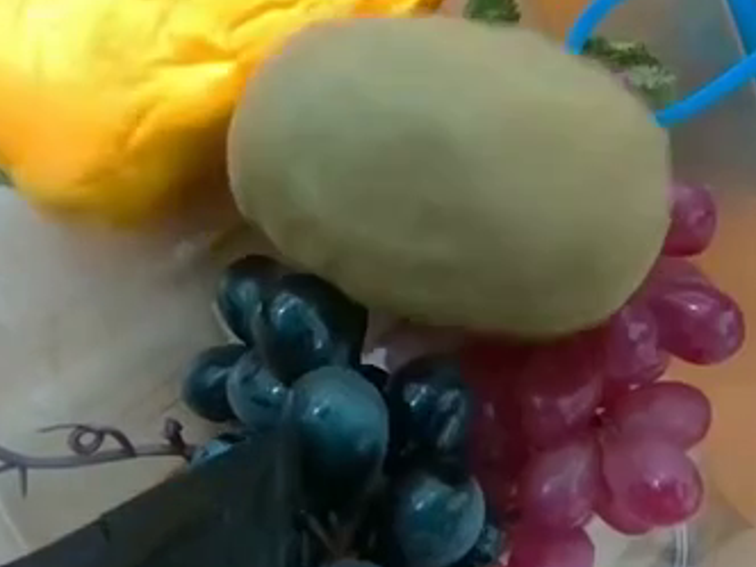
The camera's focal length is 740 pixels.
Which of the yellow-orange fruit at (192, 35) or the kiwi at (447, 169) sits with a smaller gap to the image's lower border? The kiwi
Once the picture is rotated 180 degrees, which would have the larger top-origin y pixel value, the dark grapes at (342, 504) or the yellow-orange fruit at (192, 35)? The yellow-orange fruit
If the photo were rotated 90 degrees counterclockwise, would the dark grapes at (342, 504) appear below or above the yellow-orange fruit at (192, 35)? Above
Suppose a detector swapped the horizontal pixel positions of the dark grapes at (342, 504) and the yellow-orange fruit at (192, 35), with x growing rightward. Would the x-value it gives the dark grapes at (342, 504) be too small or too large? Too small
